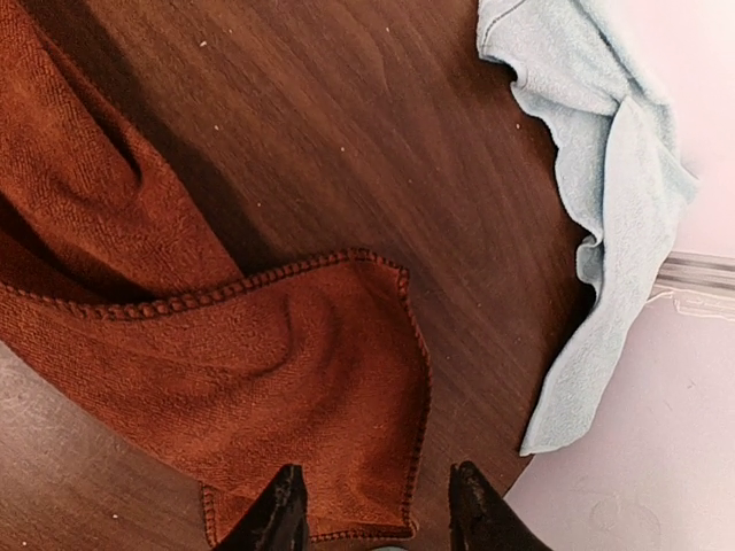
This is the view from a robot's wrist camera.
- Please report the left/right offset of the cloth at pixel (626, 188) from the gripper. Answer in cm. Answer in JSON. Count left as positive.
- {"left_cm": -20.0}
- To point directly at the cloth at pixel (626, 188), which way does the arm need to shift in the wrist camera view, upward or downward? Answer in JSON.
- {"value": "up"}
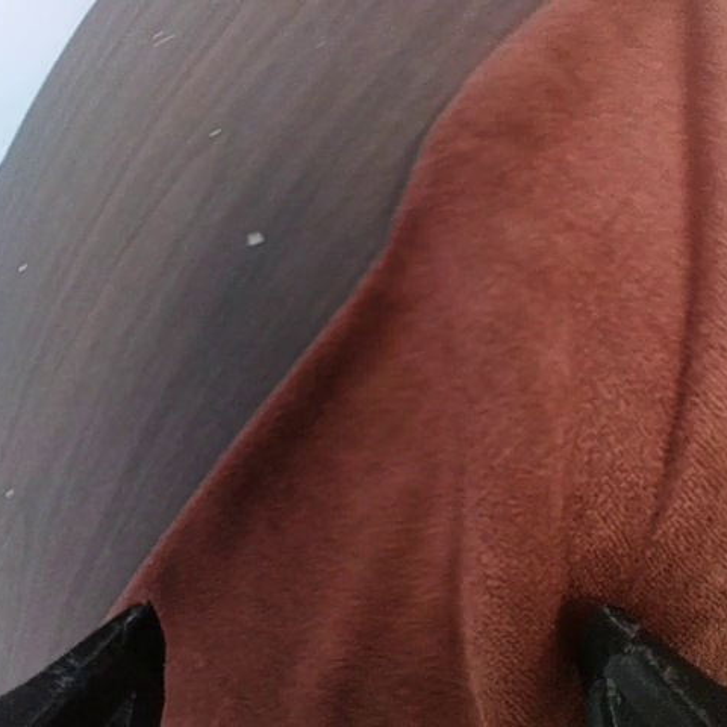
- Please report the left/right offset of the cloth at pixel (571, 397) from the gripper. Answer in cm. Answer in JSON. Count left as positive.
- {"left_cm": -3.8}
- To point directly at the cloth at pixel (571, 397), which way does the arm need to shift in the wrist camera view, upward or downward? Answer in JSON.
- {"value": "up"}
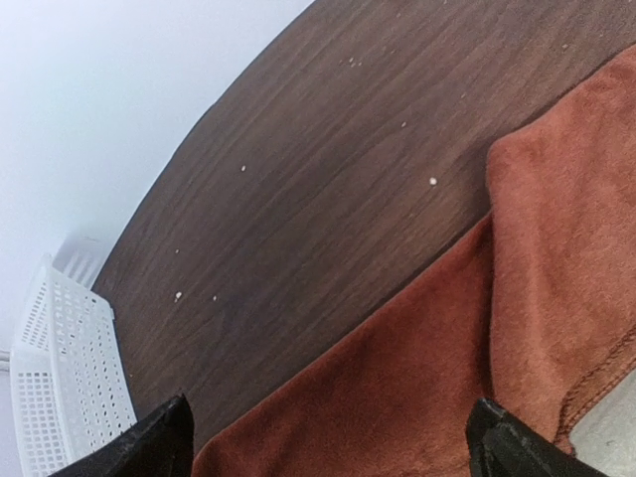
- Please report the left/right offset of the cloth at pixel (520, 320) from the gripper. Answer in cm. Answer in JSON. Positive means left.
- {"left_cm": -10.0}
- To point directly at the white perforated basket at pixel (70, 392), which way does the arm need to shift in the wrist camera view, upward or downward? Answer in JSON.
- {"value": "down"}
